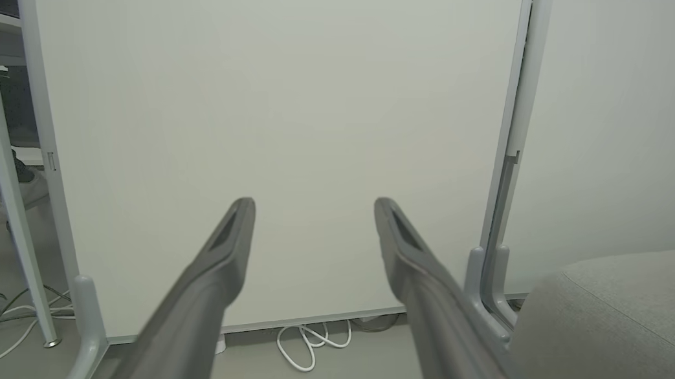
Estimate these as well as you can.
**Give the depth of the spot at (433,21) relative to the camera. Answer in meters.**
Roughly 0.662 meters from the viewpoint.

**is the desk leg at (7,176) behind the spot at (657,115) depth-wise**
No.

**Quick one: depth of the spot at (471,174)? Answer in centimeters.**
I'd say 79.5 centimeters.

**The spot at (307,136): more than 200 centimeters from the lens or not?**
No.

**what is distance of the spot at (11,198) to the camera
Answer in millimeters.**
The spot at (11,198) sits about 684 millimeters away.

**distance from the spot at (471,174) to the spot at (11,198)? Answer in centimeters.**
I'd say 110.7 centimeters.

